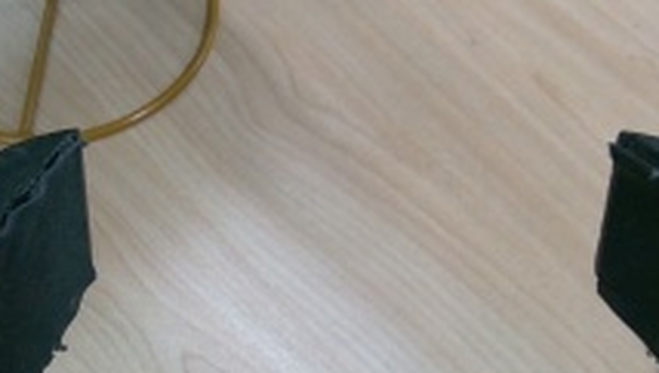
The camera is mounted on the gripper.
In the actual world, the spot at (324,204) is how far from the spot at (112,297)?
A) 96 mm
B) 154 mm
A
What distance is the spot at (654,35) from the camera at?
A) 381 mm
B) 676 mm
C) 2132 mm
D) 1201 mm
A
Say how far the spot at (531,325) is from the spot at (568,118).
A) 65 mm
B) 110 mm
B
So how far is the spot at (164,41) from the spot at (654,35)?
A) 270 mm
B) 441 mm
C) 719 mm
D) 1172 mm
A
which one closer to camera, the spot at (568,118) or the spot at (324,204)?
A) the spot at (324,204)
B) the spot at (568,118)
A
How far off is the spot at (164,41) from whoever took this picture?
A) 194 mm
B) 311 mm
B
